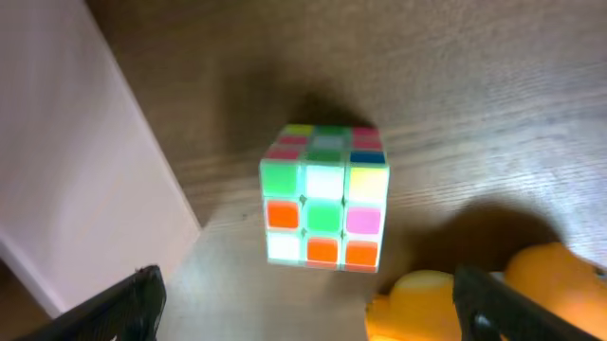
Where should a text box go to avoid covering the yellow toy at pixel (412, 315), left or right?
[A] right [B] left
B

Would a gripper entering from the left border of the photo reach the yellow toy sooner than one entering from the right border?
[A] yes [B] no
B

